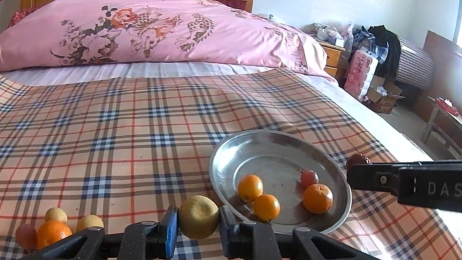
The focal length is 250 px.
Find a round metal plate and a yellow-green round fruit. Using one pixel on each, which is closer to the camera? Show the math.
Round metal plate: at (273, 155), depth ~ 39.7 cm
Yellow-green round fruit: at (197, 212), depth ~ 13.8 cm
Comparison: 13.8 < 39.7
Closer to the camera: yellow-green round fruit
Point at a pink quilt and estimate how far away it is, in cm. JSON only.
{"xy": [153, 26], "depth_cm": 78.0}
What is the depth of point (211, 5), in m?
1.188
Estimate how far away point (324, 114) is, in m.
0.483
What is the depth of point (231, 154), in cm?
37.2
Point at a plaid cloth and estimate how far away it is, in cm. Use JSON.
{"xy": [118, 149], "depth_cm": 37.5}
